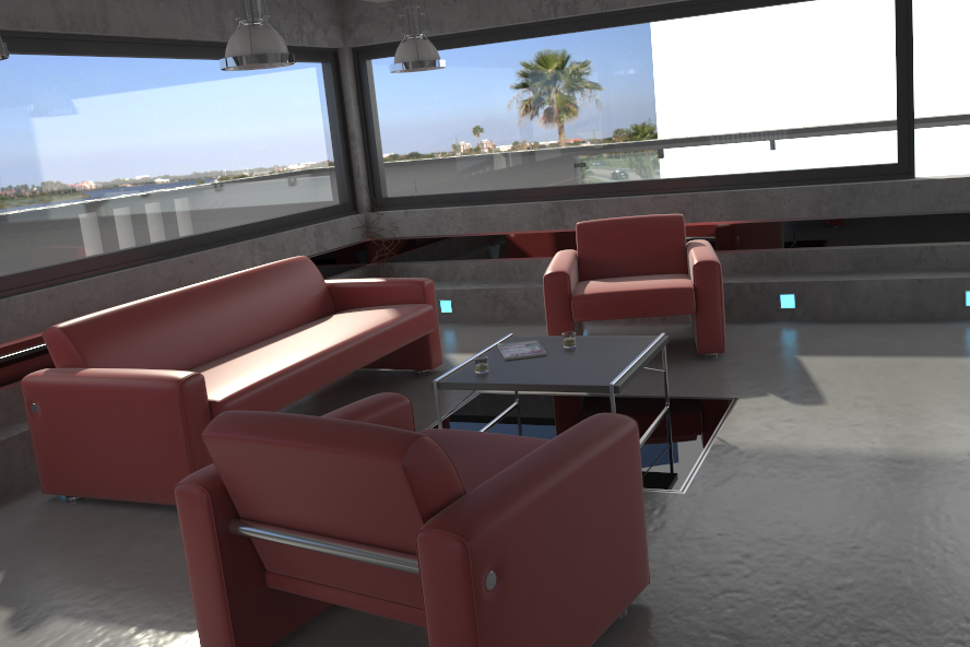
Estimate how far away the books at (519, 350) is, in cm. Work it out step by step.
Opposite edges: (500, 352), (542, 346)
Real size ≈ 23.5 cm
Apparent size = √((542 - 500)² + (352 - 346)²) = 42 px
Focal length ≈ 970 px
Distance = focal length · real size / apparent size = 970 · 23.5 / 42 = 542.7 cm
